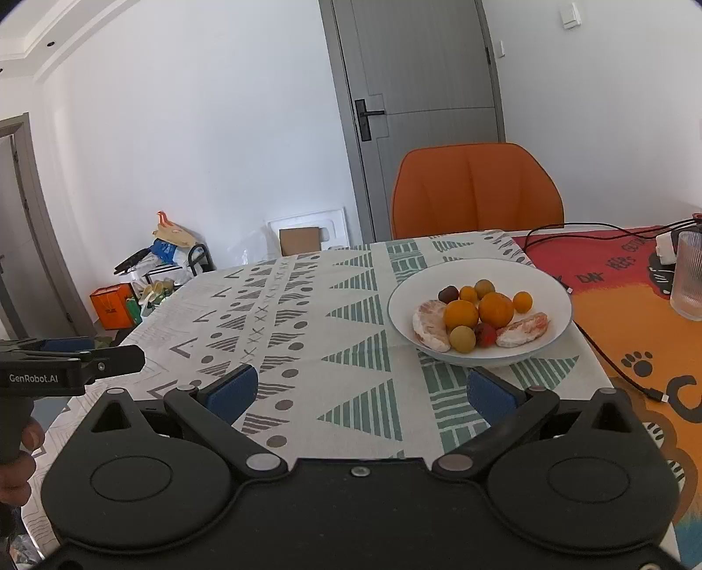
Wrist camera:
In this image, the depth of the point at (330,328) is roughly 16.1 in.
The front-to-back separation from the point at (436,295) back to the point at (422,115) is 45.0 in.
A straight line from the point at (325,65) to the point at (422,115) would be 23.3 in long.
